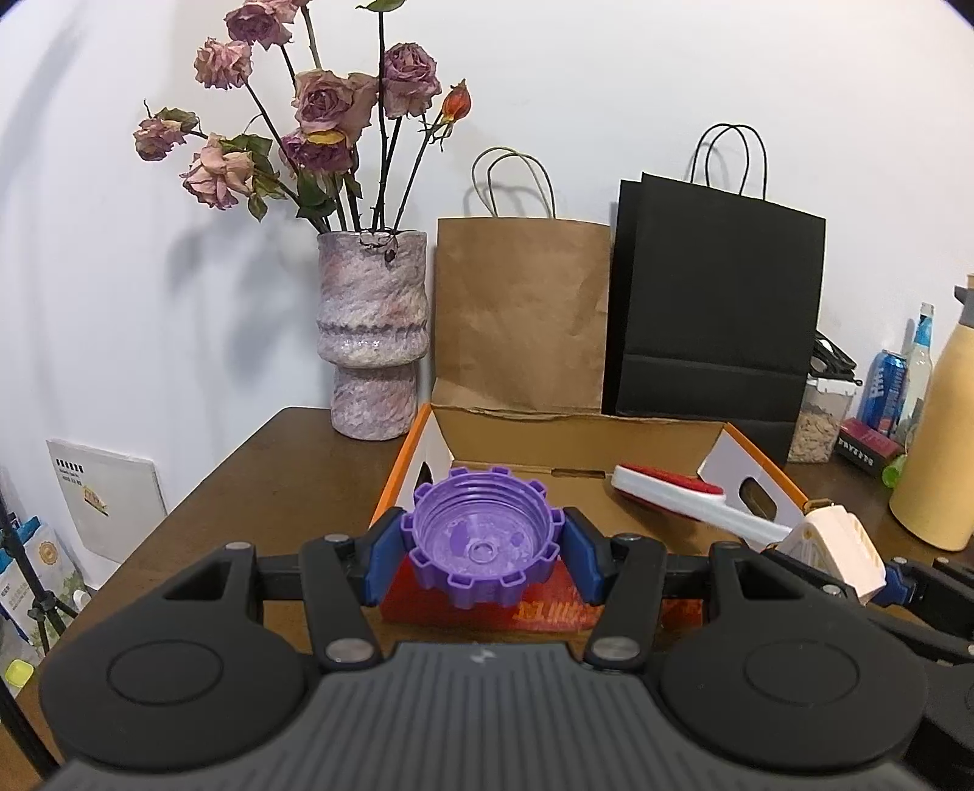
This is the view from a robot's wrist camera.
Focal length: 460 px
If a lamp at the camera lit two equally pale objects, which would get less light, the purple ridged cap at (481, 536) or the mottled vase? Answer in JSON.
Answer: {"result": "the mottled vase"}
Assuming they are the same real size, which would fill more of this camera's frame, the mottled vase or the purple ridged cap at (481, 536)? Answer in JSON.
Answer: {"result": "the purple ridged cap"}
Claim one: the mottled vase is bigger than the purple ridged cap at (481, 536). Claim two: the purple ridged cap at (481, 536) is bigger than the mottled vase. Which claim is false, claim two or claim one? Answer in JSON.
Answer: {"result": "claim two"}
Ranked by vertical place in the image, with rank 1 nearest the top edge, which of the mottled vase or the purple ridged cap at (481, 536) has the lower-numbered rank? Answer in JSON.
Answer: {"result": "the mottled vase"}
